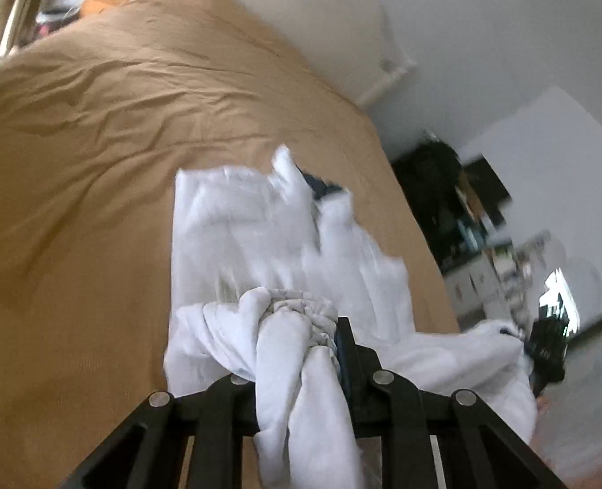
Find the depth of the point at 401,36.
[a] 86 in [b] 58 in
b
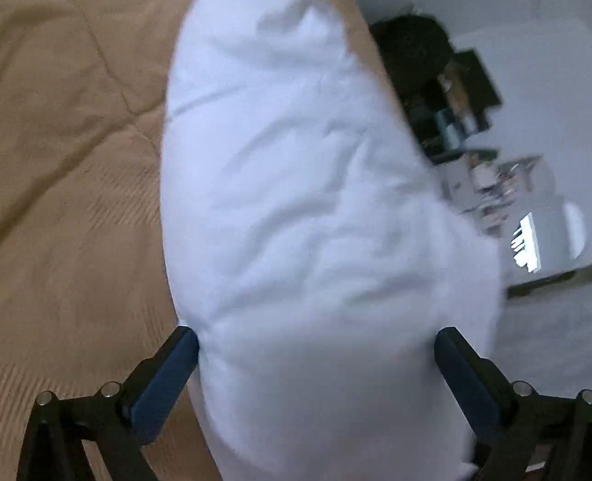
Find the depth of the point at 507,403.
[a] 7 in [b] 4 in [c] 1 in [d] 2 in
d
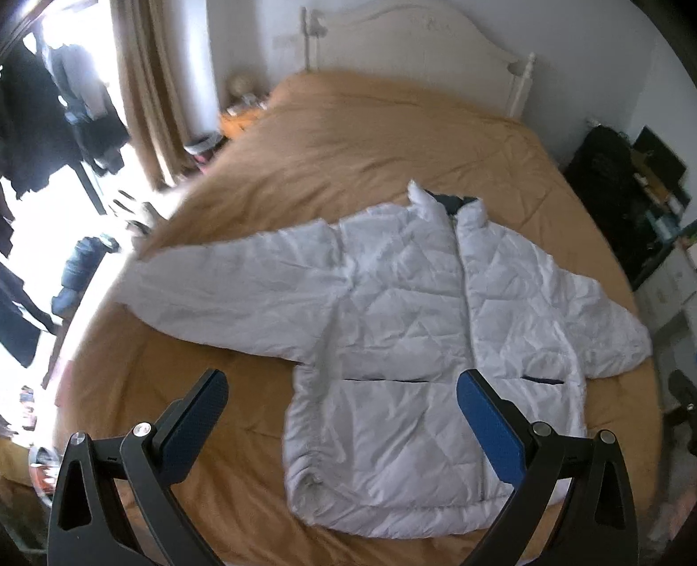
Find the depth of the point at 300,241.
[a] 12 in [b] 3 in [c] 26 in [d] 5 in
c
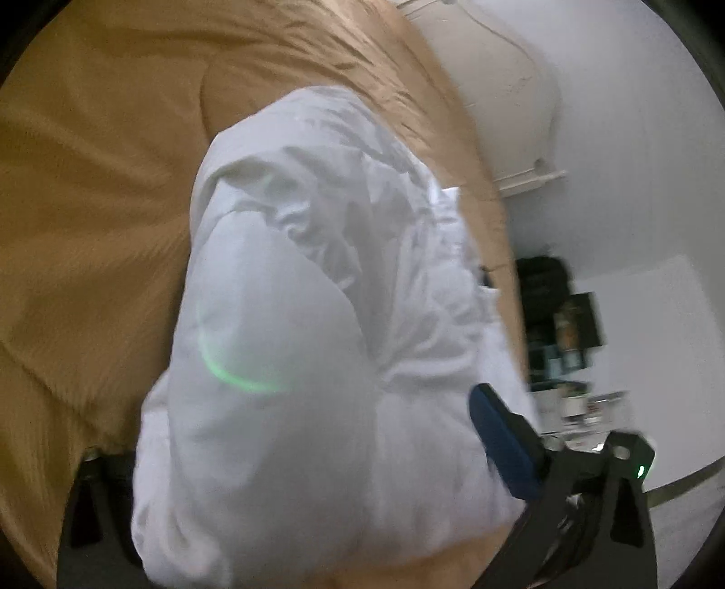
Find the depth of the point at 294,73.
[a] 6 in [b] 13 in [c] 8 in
c
